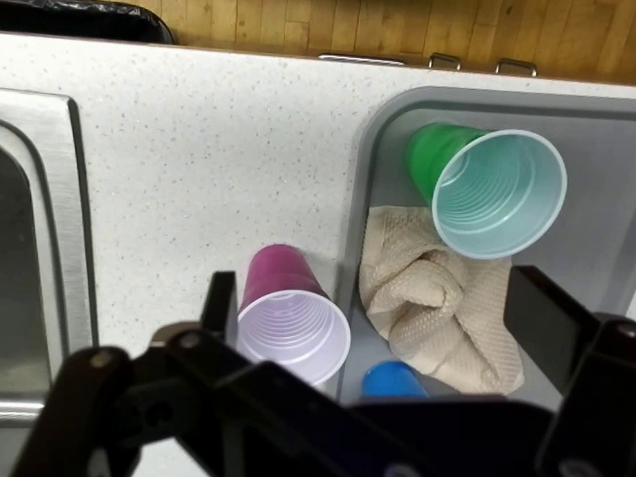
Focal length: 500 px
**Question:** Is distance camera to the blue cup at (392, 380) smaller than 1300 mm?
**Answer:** yes

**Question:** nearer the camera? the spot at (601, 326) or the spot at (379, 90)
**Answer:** the spot at (601, 326)

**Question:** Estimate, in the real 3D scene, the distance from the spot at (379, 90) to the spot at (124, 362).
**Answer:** ~375 mm

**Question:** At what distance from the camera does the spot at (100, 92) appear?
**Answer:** ~397 mm

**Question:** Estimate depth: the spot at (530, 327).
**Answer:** ~152 mm

